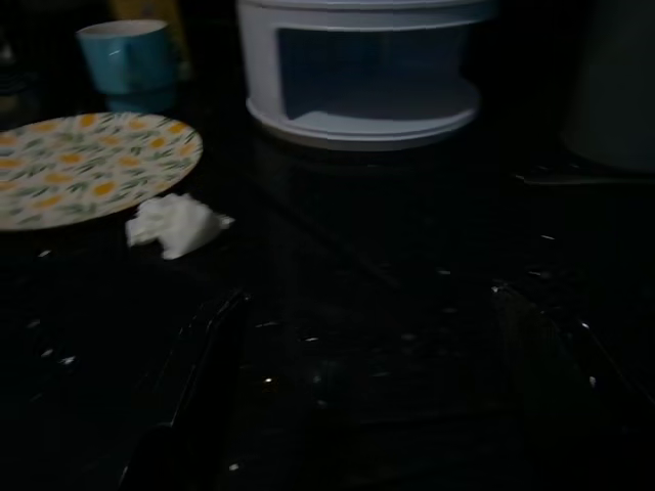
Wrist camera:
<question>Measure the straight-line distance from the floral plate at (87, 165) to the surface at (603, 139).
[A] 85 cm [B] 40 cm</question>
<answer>[B] 40 cm</answer>
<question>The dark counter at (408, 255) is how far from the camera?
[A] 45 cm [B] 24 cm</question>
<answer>[B] 24 cm</answer>
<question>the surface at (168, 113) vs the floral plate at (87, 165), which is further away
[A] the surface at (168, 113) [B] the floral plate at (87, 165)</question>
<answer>[A] the surface at (168, 113)</answer>
